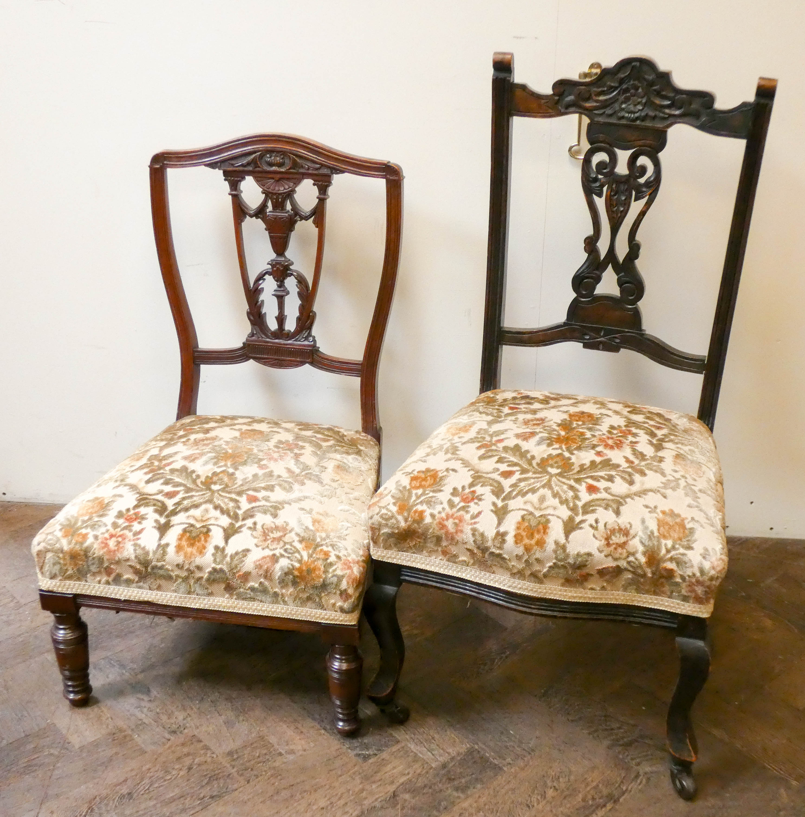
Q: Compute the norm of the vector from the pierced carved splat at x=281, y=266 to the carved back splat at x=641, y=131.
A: 0.6m.
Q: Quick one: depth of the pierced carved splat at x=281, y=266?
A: 2.0m.
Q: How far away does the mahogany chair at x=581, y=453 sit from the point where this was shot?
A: 1.7m.
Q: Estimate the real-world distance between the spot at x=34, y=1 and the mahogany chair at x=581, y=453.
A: 1.2m.
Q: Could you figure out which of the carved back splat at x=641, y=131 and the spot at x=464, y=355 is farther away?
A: The spot at x=464, y=355.
